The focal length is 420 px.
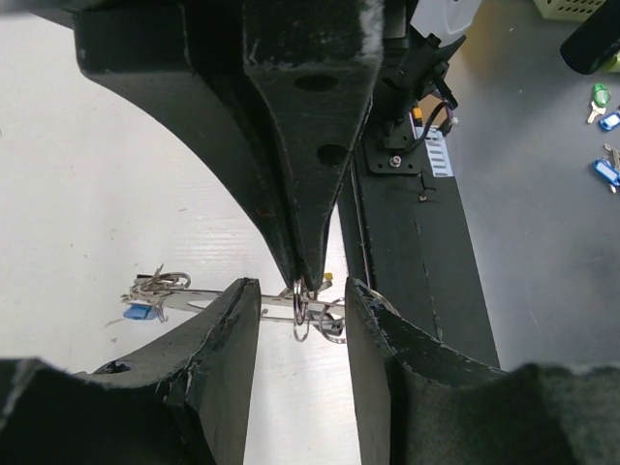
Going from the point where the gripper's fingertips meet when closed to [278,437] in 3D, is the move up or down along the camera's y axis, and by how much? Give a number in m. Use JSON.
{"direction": "down", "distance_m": 0.167}

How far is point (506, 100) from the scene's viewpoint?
607mm

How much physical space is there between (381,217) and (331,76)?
0.423m

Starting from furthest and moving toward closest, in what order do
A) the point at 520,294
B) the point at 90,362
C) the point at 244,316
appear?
the point at 520,294 > the point at 90,362 > the point at 244,316

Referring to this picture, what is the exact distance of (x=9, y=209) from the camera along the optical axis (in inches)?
15.60

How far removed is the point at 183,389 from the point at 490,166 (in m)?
0.570

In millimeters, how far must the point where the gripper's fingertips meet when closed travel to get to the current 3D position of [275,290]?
282

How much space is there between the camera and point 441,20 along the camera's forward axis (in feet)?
1.283

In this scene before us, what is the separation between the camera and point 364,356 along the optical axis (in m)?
0.099

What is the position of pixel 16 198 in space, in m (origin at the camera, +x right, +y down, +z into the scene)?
(-0.285, -0.033, 0.402)

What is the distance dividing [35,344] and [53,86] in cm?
27.5

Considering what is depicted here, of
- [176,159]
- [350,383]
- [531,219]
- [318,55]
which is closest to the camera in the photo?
[318,55]

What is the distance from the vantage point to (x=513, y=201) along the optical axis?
0.544 meters

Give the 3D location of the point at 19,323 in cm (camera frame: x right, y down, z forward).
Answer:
(-25.7, 8.0, 36.5)

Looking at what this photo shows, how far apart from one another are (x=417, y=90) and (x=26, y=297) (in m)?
0.453

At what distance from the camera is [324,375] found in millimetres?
409

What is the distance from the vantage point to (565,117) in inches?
24.52

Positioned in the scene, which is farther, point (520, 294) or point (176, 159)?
point (520, 294)

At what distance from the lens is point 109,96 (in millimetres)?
462

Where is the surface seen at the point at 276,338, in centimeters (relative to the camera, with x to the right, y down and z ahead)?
(-3.3, 10.4, 41.1)

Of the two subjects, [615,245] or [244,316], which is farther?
[615,245]

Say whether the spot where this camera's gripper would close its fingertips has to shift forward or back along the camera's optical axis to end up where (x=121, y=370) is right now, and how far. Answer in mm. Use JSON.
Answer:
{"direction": "back", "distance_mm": 79}

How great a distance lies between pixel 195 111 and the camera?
0.090m

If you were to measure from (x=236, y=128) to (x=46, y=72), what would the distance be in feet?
1.565

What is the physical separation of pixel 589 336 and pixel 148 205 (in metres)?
0.525

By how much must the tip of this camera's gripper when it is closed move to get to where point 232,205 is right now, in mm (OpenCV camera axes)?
(-79, -48, 300)
